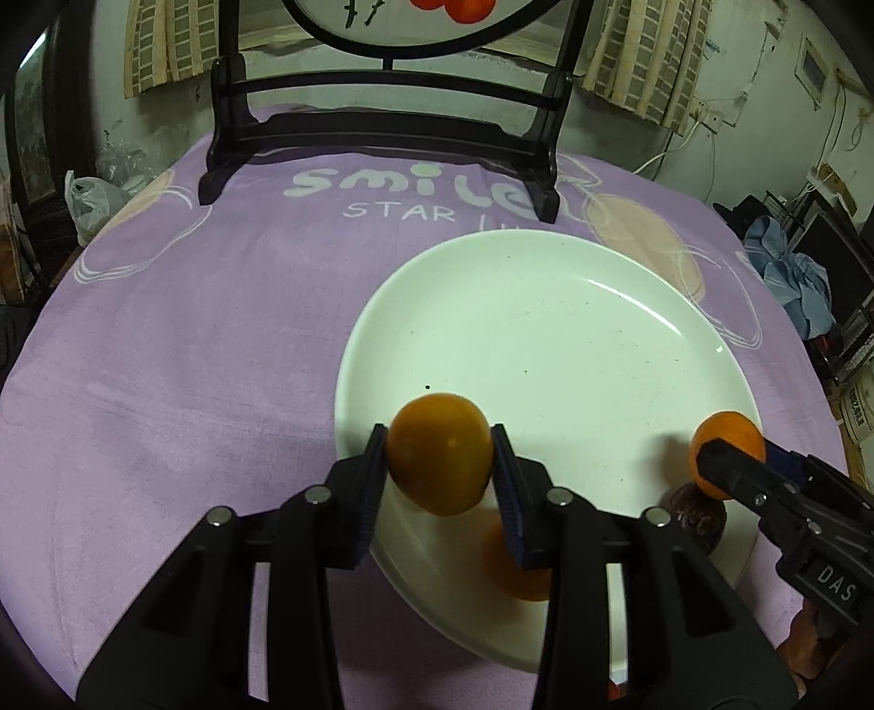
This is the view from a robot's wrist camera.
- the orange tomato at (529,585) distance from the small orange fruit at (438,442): 6.1 centimetres
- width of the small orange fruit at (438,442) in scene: 3.4 centimetres
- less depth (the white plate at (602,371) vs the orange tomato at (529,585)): the orange tomato
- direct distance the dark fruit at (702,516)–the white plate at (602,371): 10.8 centimetres
